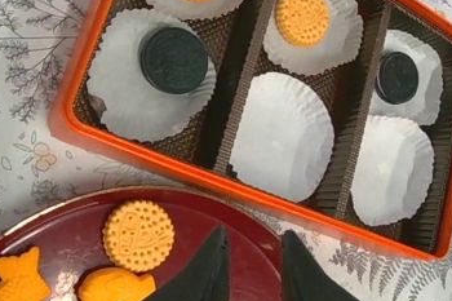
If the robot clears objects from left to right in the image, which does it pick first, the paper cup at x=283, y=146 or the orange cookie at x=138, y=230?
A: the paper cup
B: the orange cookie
B: the orange cookie
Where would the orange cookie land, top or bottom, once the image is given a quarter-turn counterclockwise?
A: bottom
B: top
A: bottom
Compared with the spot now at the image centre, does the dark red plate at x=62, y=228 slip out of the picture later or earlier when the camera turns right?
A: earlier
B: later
A: earlier
